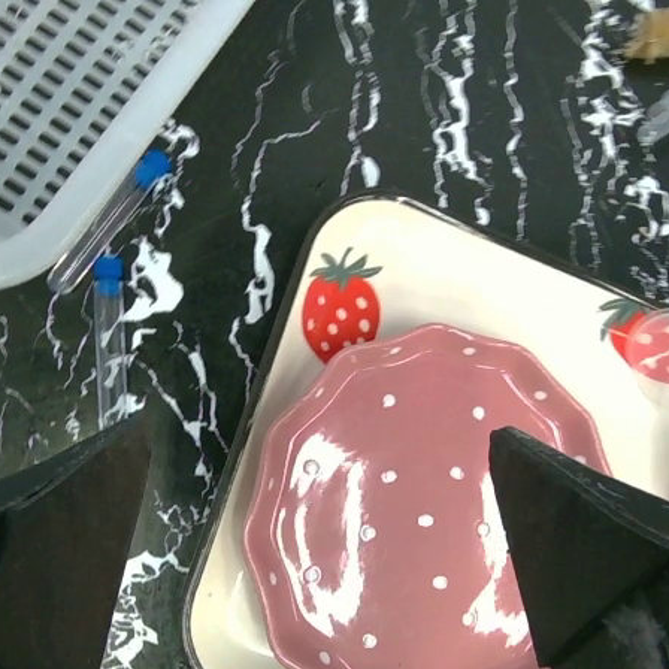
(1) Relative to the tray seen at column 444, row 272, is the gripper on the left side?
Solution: yes
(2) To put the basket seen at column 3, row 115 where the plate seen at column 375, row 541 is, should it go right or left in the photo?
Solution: right
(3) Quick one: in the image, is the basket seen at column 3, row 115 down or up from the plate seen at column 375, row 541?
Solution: up
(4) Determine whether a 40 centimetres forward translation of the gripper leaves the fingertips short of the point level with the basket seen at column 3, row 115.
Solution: no
